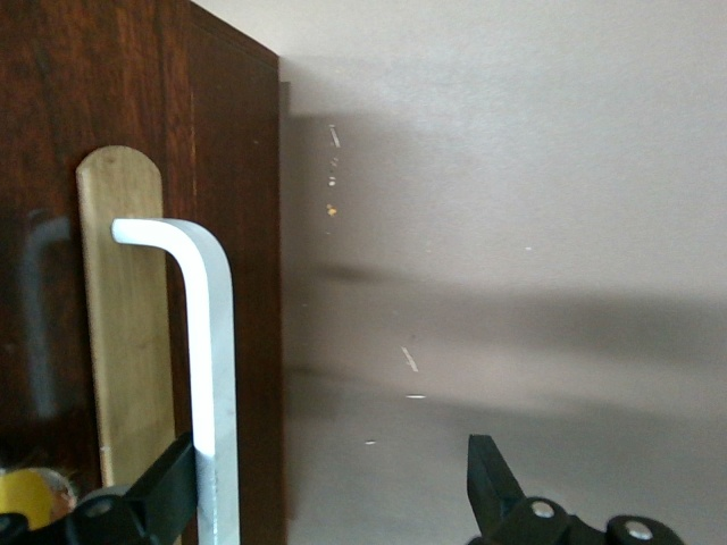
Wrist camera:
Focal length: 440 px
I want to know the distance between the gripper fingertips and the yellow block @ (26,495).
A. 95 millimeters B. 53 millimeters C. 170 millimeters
A
